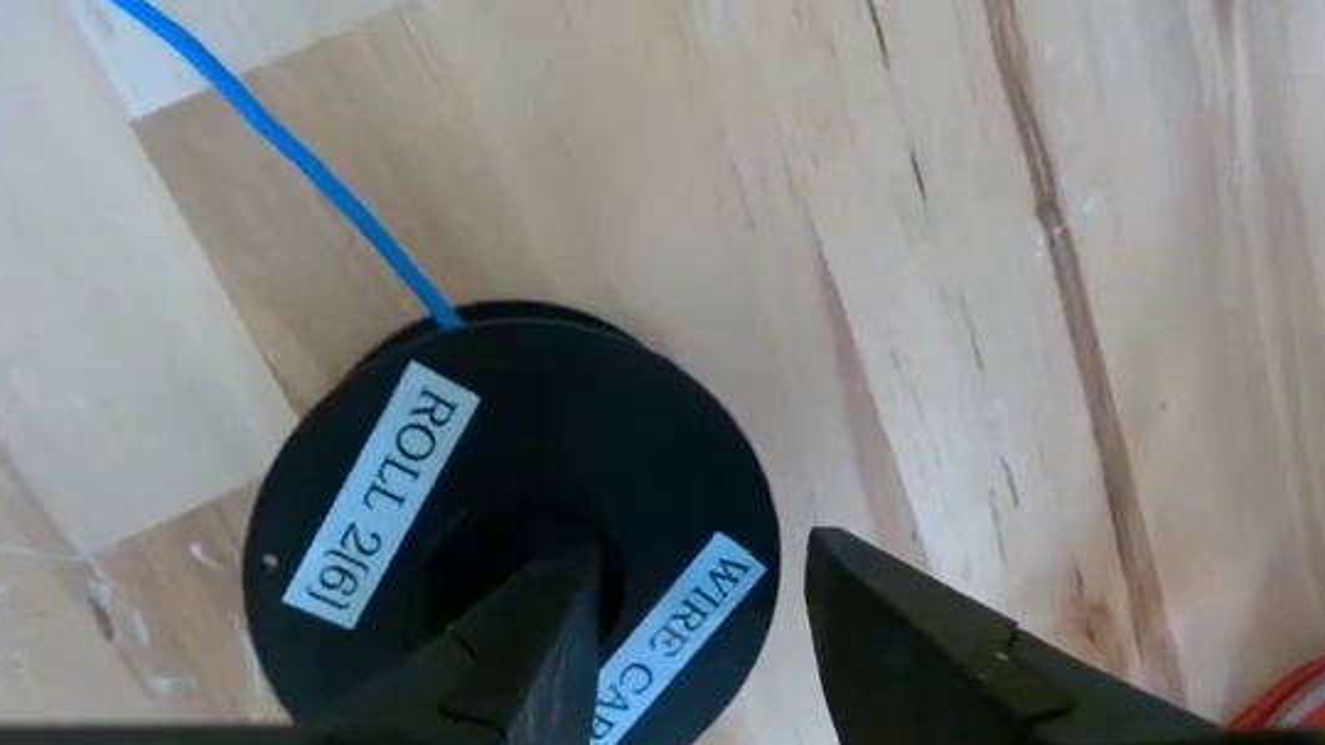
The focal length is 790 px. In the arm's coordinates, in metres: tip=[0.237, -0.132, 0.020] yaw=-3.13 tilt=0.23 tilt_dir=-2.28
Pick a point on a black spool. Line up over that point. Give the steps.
Black spool: at (512, 542)
Where the gripper would land: (708, 569)
Error right in the image ≈ -0.027 m
Error up in the image ≈ 0.006 m
Image right, in the arm's axes = (cos(yaw), sin(yaw)) = (cos(-3.13), sin(-3.13)) = (-1.000, -0.012)
Image up, in the arm's axes = (-sin(yaw), cos(yaw)) = (0.012, -1.000)
Move = error right × image right + error up × image up = -0.027 × (-1.000, -0.012) + 0.006 × (0.012, -1.000) = (0.027, -0.006) m
Target = tip + move = (0.237, -0.132) + (0.027, -0.006) = (0.264, -0.138) m
Distance to move = √(0.027² + (-0.006)²) = 0.028 m
Lined up before the move (within 0.02 m)? 0.028 ≥ 0.02, so no
